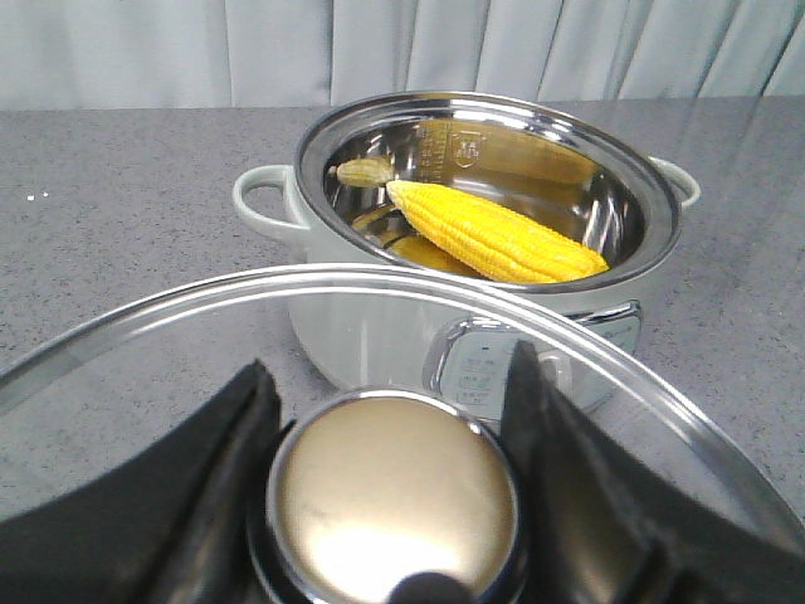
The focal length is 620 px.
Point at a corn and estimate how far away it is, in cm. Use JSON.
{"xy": [507, 246], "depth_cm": 40.1}
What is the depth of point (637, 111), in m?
0.846
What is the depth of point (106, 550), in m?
0.063
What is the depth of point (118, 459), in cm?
33.8
